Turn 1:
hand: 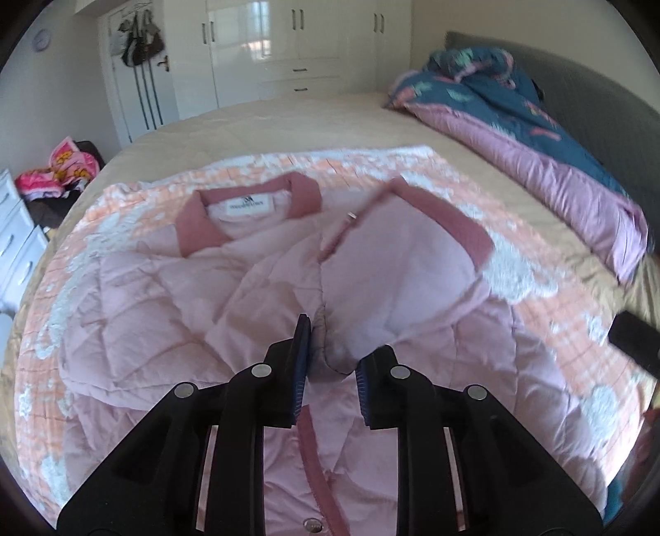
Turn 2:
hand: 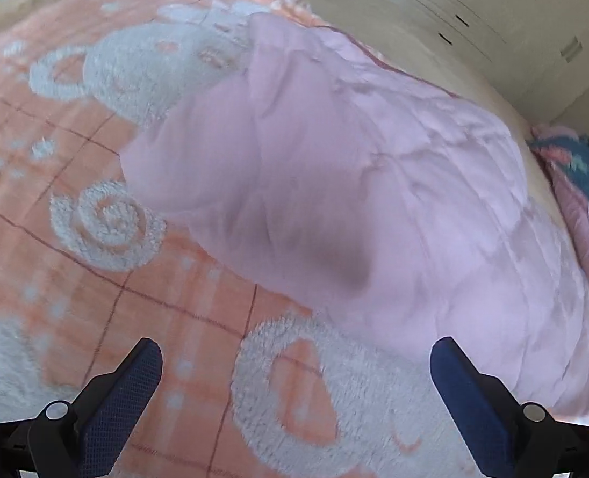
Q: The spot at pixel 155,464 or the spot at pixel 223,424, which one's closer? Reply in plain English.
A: The spot at pixel 155,464, I think.
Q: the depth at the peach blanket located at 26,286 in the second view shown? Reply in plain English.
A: Around 133 millimeters.
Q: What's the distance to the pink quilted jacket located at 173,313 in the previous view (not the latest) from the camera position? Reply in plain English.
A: Its depth is about 179 millimeters.
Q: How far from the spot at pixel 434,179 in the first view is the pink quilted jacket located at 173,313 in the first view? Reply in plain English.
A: 523 millimeters
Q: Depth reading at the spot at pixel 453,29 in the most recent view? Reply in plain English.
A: Depth: 1864 millimeters.
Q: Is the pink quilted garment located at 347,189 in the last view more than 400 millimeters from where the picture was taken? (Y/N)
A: N
